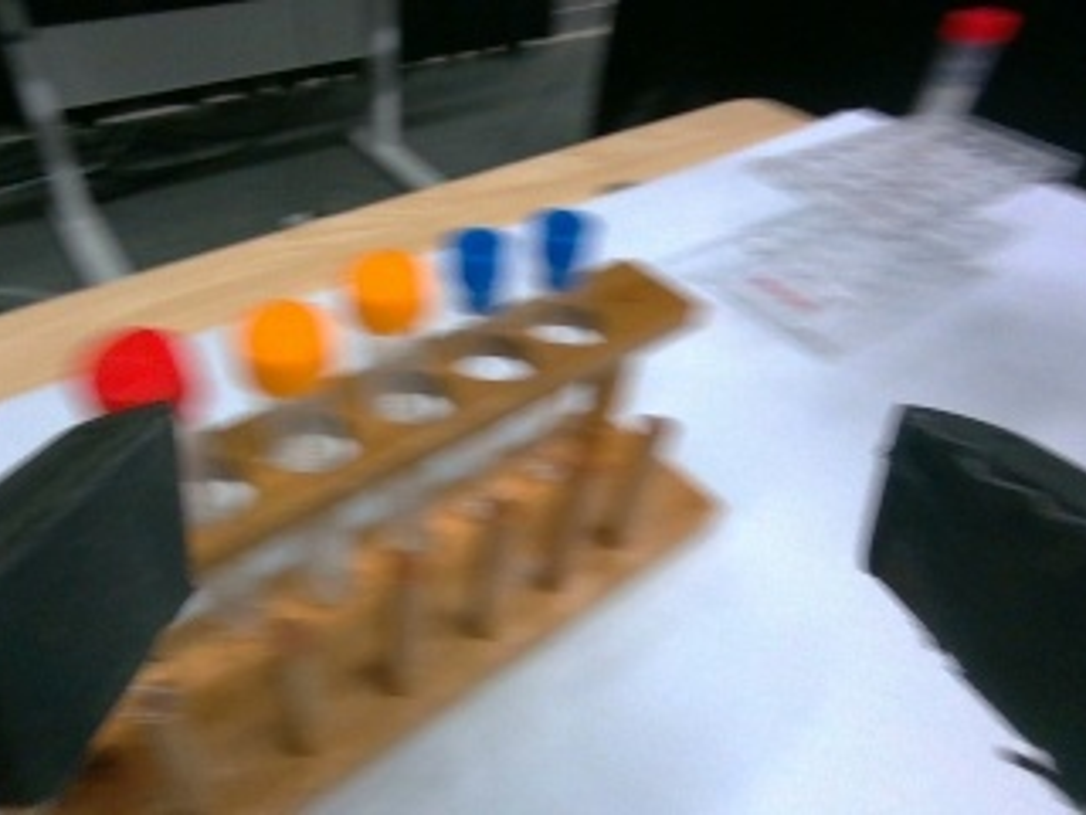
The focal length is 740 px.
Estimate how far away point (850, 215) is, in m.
0.329
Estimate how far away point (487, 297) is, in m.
0.200
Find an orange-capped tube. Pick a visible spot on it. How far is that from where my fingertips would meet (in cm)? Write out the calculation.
Where the fingertips would meet: at (521, 457), depth: about 11.4 cm
Orange-capped tube: at (286, 331), depth: about 15.6 cm
Ahead = object depth - fingertip depth = 15.6 - 11.4 = 4.2 cm
Right of the fingertips: about -4.6 cm
Down from the fingertips: about -2.4 cm
Straight-line distance = sqrt(ahead^2 + right^2 + down^2) = sqrt(4.2^2 + (-4.6)^2 + (-2.4)^2) = 6.7 cm
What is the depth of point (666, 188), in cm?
49.4
